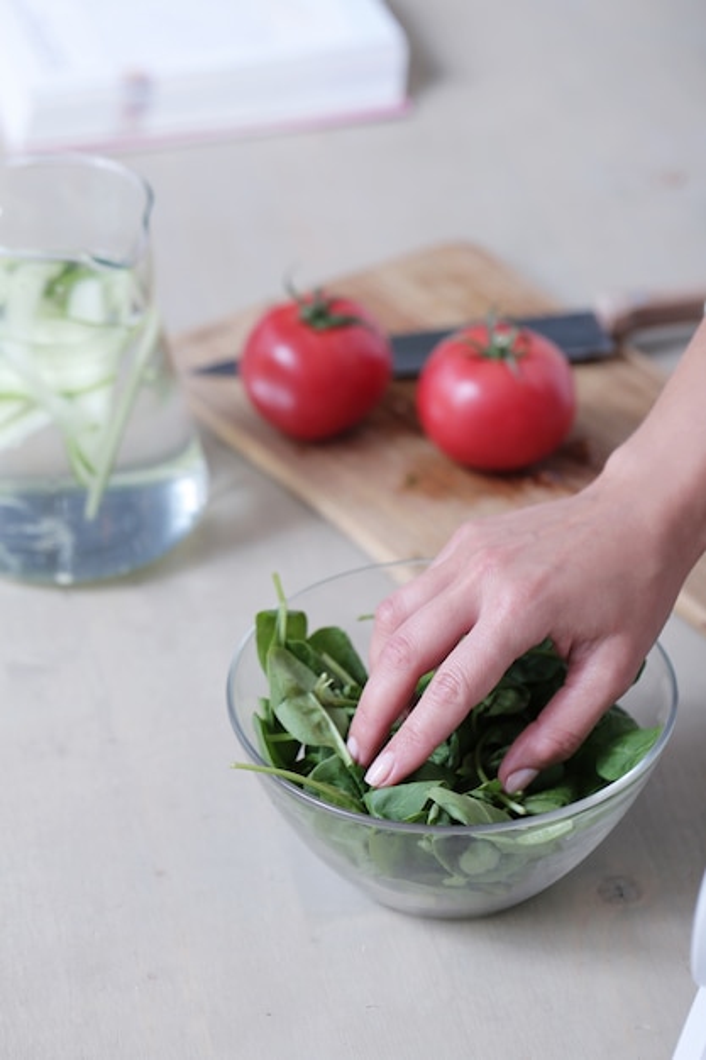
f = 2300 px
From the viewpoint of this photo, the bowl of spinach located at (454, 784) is 38.4 inches away.
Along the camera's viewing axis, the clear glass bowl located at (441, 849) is 36.1 inches out.
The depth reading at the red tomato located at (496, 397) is 49.2 inches.
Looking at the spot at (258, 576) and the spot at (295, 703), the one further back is the spot at (258, 576).
